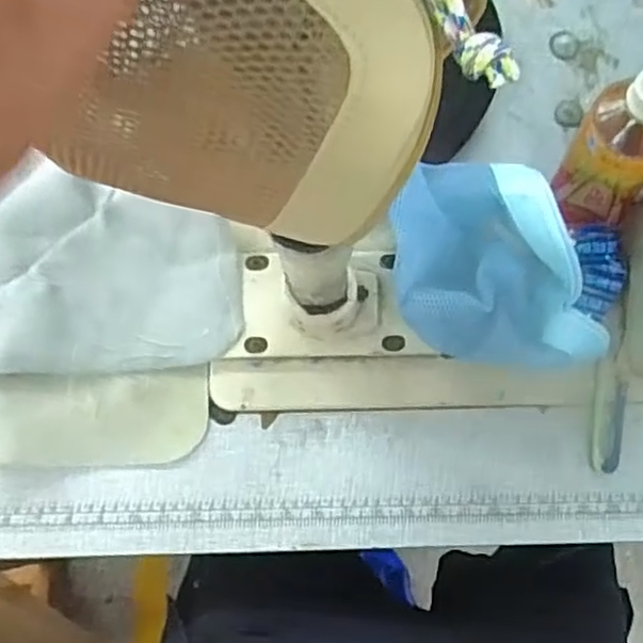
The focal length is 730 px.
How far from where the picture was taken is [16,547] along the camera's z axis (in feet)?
2.009

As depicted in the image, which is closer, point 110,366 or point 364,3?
point 364,3

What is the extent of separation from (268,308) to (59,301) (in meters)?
0.171

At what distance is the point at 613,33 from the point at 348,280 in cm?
35.6

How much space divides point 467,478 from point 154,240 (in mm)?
333

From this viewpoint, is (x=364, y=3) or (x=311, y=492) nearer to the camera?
(x=364, y=3)

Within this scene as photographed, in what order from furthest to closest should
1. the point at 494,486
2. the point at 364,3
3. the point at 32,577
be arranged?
the point at 32,577
the point at 494,486
the point at 364,3

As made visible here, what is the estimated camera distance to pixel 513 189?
52.2 cm

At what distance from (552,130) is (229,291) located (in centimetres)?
32.2

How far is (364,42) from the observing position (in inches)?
8.11

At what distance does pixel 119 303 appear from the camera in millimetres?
627

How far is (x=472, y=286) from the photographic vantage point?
552 millimetres

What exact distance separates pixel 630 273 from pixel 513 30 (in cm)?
25.4

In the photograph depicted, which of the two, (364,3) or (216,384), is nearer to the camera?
(364,3)

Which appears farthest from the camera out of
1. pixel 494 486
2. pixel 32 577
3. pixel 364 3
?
pixel 32 577

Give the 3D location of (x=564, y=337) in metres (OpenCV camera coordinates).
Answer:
(0.187, 0.012, 0.543)

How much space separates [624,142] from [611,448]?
0.256 m

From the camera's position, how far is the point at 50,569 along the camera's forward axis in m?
1.317

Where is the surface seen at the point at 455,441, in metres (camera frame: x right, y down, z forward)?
(0.115, 0.103, 0.607)

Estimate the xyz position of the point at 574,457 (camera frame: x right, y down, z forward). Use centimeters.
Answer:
(21.7, 11.7, 60.2)

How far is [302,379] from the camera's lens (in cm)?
61.5

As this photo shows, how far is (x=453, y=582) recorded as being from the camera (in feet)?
2.733

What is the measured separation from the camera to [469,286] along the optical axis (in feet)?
1.812
